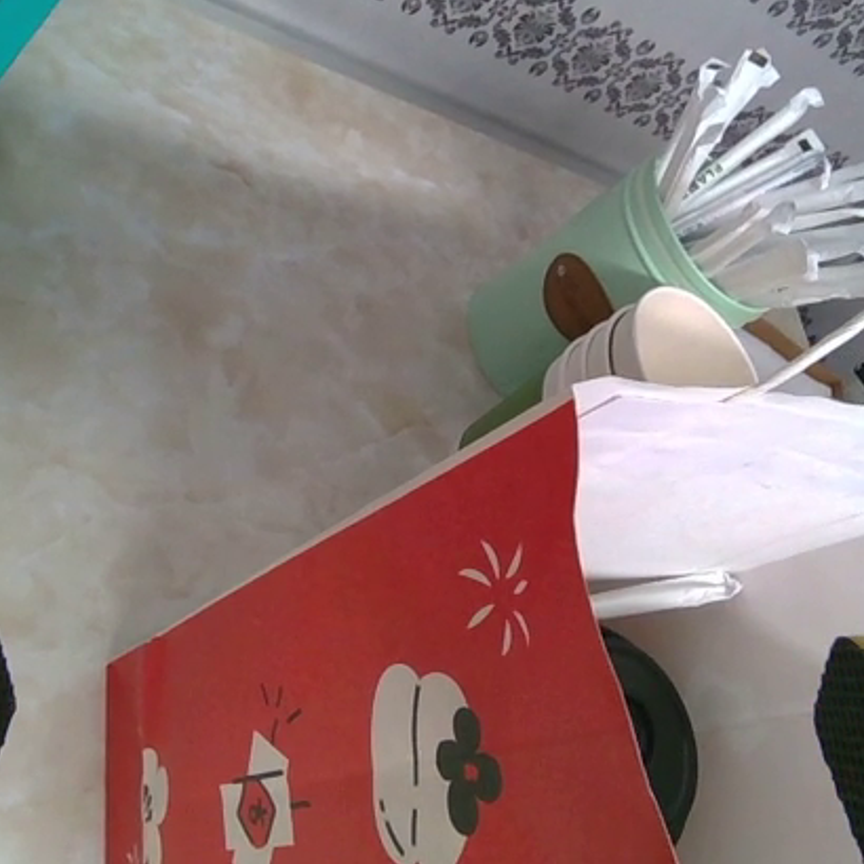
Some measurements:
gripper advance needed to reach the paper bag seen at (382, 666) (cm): 6.6
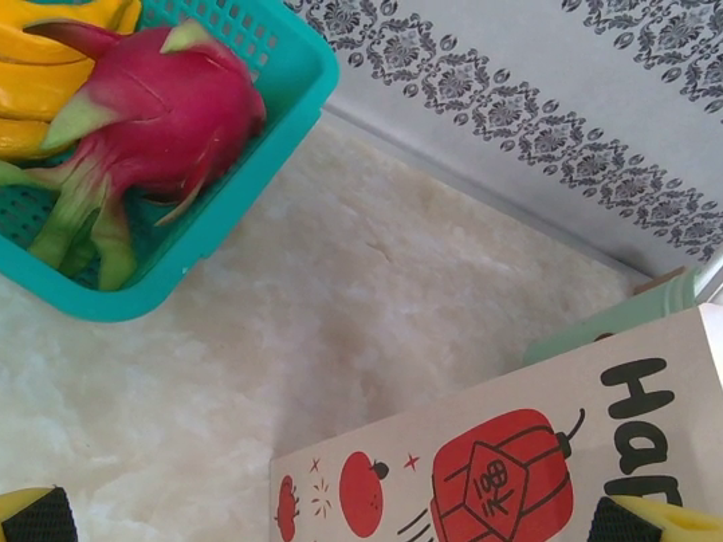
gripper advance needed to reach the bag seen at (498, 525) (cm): 5.4
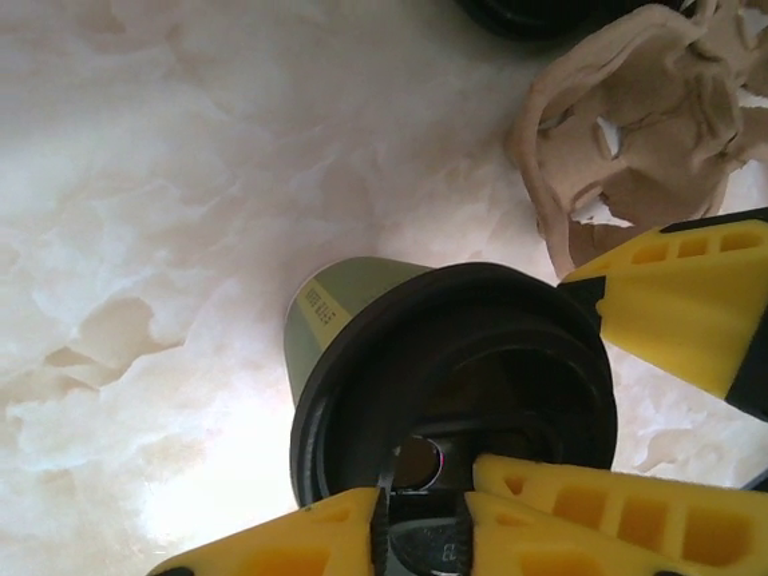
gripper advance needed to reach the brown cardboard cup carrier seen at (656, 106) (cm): 18.6
